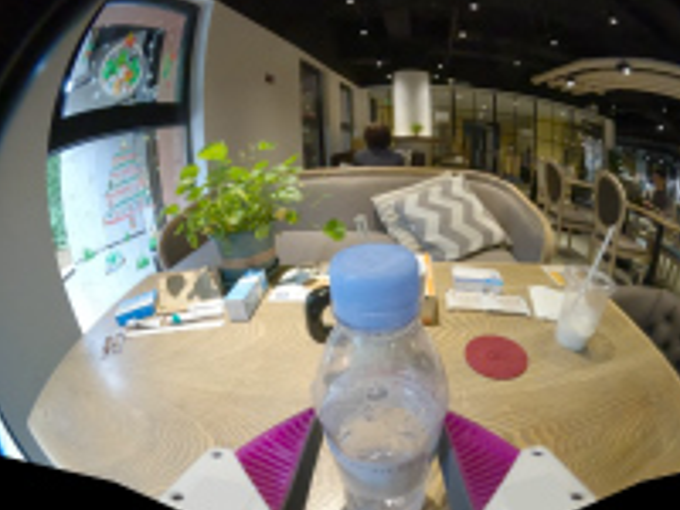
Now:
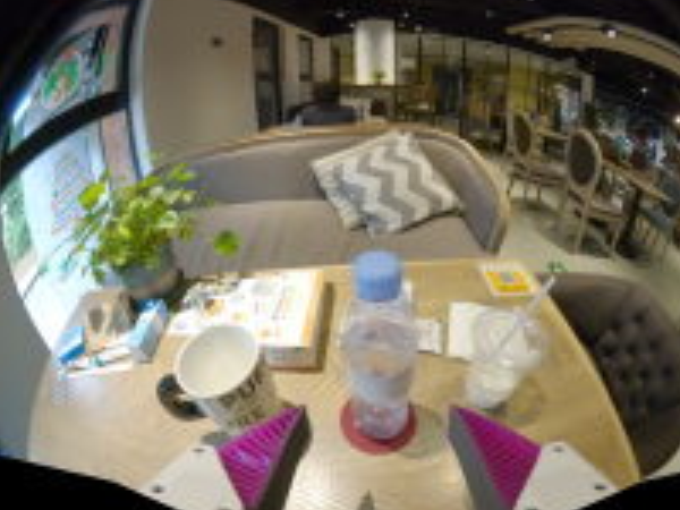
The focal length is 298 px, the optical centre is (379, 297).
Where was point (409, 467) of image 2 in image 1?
[531, 388]
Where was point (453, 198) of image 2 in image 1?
[502, 234]
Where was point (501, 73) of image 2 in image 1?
[528, 125]
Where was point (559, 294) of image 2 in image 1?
hidden
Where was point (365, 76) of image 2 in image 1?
[403, 128]
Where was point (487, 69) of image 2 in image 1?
[515, 122]
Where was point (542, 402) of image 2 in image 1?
[613, 348]
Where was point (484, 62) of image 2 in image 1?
[512, 115]
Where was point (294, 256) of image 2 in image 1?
hidden
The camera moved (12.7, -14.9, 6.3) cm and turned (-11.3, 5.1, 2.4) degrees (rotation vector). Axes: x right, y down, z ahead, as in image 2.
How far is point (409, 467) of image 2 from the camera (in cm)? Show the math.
Match in image 1: (531, 388)
Lens distortion: too large to triangulate
Depth by eye ~ 28.7 cm
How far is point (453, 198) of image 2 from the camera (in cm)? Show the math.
Match in image 1: (502, 234)
Lens distortion: too large to triangulate
Depth by eye ~ 114.9 cm
